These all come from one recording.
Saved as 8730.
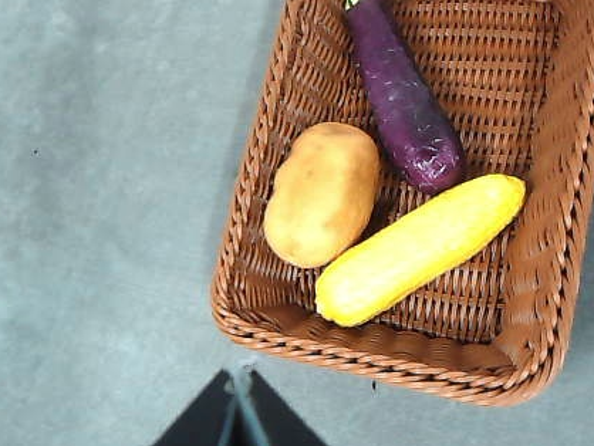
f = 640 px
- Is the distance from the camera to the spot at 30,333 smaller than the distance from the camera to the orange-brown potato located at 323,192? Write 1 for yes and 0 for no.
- 0
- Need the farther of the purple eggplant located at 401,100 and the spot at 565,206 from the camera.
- In terms of distance to the camera, between the purple eggplant located at 401,100 and the spot at 565,206 the larger belongs to the purple eggplant located at 401,100.
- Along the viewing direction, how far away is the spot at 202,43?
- The depth of the spot at 202,43 is 0.510 m.
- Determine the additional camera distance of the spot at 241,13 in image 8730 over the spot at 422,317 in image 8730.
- With the spot at 422,317 in image 8730 set to zero depth, the spot at 241,13 in image 8730 sits at 0.115 m.
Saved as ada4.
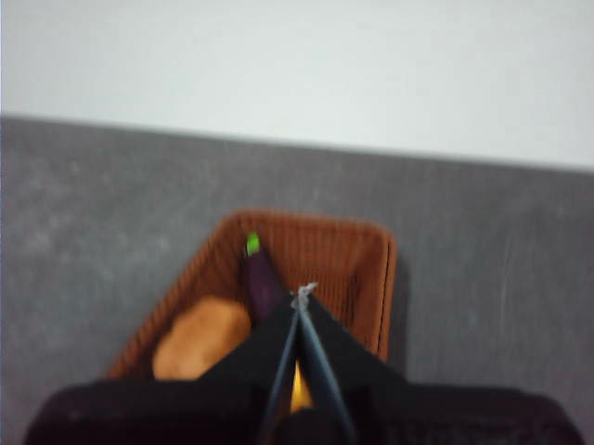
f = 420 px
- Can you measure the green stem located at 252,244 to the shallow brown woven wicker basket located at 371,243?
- The direct distance between the green stem located at 252,244 and the shallow brown woven wicker basket located at 371,243 works out to 0.130 m.
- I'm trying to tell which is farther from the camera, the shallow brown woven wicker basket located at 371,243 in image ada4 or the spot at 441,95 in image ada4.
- Between the shallow brown woven wicker basket located at 371,243 in image ada4 and the spot at 441,95 in image ada4, the one lying at greater depth is the spot at 441,95 in image ada4.
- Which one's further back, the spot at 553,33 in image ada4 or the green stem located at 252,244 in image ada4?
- Out of the spot at 553,33 in image ada4 and the green stem located at 252,244 in image ada4, the one further from the camera is the spot at 553,33 in image ada4.
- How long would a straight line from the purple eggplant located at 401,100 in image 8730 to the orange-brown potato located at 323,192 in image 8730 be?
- Measured in 3D, the distance from the purple eggplant located at 401,100 in image 8730 to the orange-brown potato located at 323,192 in image 8730 is 0.077 m.
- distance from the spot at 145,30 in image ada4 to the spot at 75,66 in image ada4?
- Straight-line distance, the spot at 145,30 in image ada4 to the spot at 75,66 in image ada4: 0.174 m.
